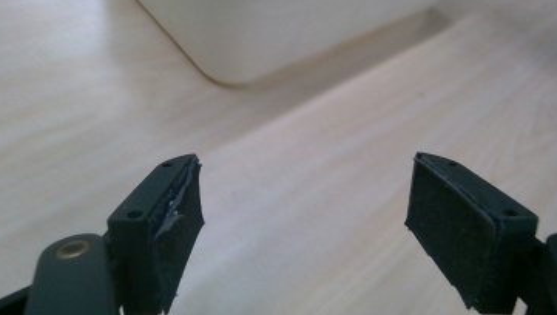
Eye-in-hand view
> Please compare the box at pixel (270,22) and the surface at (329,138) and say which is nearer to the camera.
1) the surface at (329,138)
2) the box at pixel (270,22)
2
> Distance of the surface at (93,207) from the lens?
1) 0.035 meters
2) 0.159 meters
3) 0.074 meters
2
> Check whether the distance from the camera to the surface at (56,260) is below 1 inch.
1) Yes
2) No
2
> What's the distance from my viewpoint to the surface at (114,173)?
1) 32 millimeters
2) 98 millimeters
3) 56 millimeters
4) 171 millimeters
4
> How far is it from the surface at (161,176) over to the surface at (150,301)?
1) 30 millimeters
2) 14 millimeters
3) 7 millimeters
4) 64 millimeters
1
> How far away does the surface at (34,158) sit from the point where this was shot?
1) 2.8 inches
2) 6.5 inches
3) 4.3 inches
2
